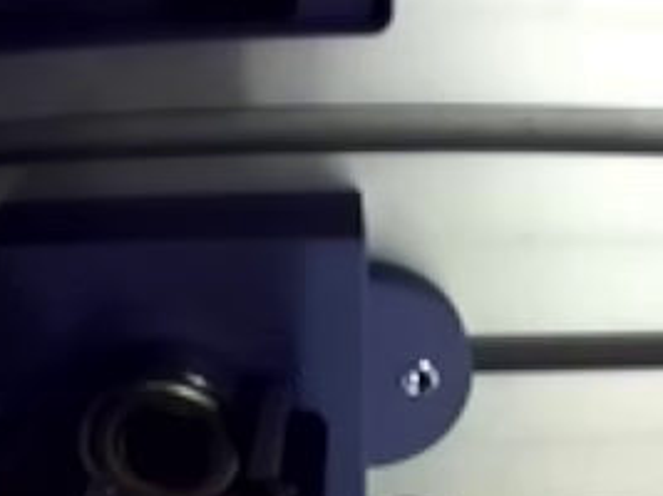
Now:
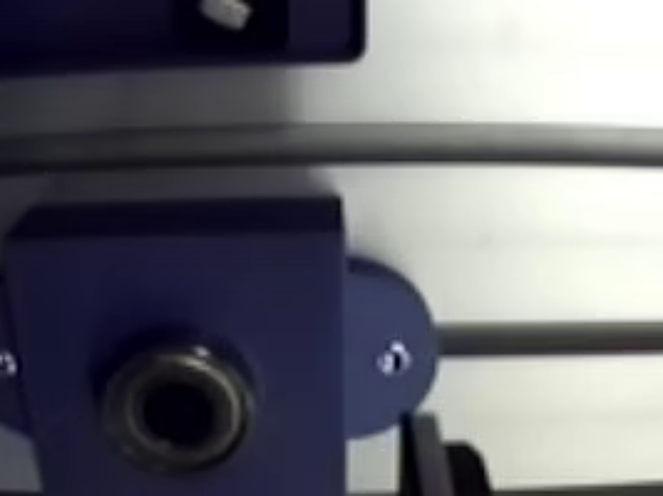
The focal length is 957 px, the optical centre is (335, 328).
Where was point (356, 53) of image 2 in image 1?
[381, 22]
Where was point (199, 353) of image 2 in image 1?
[191, 380]
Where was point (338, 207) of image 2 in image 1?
[358, 202]
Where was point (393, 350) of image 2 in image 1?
[419, 369]
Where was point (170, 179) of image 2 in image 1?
[159, 171]
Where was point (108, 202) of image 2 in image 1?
[88, 197]
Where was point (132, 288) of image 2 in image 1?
[115, 301]
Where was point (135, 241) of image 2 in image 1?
[117, 246]
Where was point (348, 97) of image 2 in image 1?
[372, 74]
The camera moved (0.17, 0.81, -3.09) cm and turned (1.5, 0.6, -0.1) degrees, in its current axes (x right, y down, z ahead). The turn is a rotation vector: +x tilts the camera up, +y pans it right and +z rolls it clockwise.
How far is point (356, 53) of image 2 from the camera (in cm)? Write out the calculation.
Same point in image 1: (381, 22)
Lens distortion: too large to triangulate
Depth ~ 17.5 cm
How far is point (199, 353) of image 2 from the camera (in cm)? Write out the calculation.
Same point in image 1: (191, 380)
Lens distortion: small
Corrected for the turn = (191, 380) rotated by (-1.5, -0.6, 0.1) degrees = (180, 405)
Shift in y = 405 - 353 = 52 px
Pixels from centre = 405 - 328 = 77 px
Depth = (focal length * move down - pixels from centre * move ahead) / shift = (957 * 0.81 - 77 * (-3.09)) / 52 = (775.17 - (-237.93)) / 52 = 1013.1 / 52 = 19.5 cm
